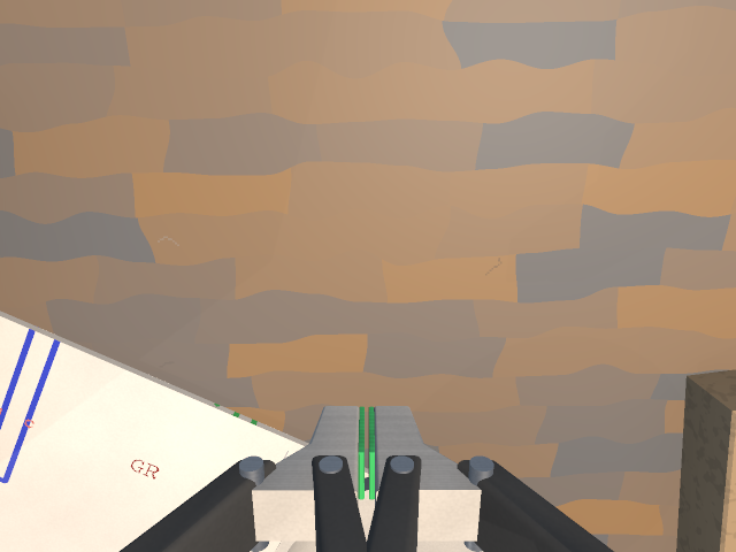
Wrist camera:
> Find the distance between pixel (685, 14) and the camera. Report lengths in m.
0.125
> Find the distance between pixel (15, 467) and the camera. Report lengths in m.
0.158
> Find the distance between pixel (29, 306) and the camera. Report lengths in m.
0.145
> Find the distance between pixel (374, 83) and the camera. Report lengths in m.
0.129
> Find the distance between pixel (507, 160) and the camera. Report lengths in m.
0.135
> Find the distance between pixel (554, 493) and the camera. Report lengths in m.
0.166
